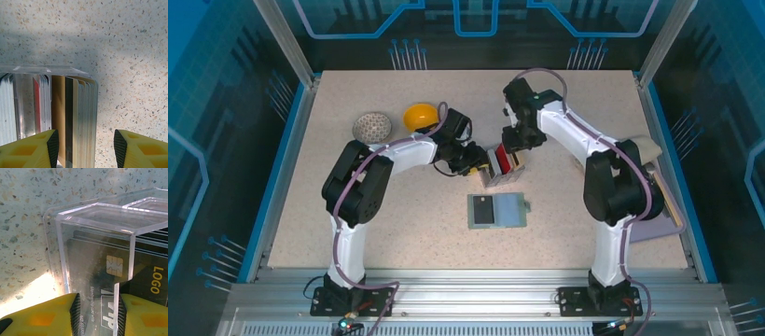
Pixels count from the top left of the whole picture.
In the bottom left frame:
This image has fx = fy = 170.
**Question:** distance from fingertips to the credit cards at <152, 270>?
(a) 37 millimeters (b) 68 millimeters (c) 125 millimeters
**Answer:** a

